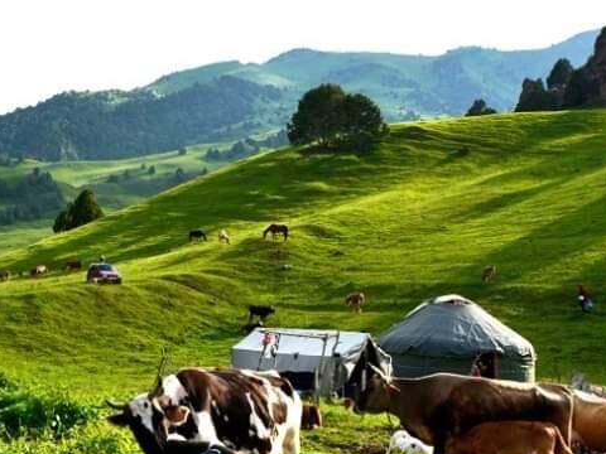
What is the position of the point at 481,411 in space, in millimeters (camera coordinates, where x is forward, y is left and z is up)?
(19344, -3866, -4105)

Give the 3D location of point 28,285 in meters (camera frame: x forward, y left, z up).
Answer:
(62.97, 21.35, -4.61)

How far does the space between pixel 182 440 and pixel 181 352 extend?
37.0 metres

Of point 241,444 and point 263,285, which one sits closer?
point 241,444

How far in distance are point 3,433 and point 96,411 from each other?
249 centimetres

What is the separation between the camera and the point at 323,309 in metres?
58.6

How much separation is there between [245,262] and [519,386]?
50.1 metres

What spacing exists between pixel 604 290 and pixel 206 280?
1073 inches

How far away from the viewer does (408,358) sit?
127 ft

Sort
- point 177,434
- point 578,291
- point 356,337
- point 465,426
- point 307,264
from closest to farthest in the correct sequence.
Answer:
1. point 177,434
2. point 465,426
3. point 356,337
4. point 578,291
5. point 307,264

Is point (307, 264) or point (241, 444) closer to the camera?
point (241, 444)

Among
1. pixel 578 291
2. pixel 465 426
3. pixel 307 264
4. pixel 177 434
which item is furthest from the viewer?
pixel 307 264

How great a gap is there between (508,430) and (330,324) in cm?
3632

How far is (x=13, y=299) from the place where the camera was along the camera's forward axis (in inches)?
2173

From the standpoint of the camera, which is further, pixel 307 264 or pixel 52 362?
pixel 307 264

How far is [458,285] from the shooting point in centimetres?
6137

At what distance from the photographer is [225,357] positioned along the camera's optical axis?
47.3 metres

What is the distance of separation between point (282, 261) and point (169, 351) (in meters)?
22.8

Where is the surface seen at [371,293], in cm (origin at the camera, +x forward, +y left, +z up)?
(6176, -476, -481)

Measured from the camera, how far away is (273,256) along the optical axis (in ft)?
233

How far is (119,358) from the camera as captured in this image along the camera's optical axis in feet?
154

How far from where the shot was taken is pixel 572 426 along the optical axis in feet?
72.7

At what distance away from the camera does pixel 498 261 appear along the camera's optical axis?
6725 centimetres
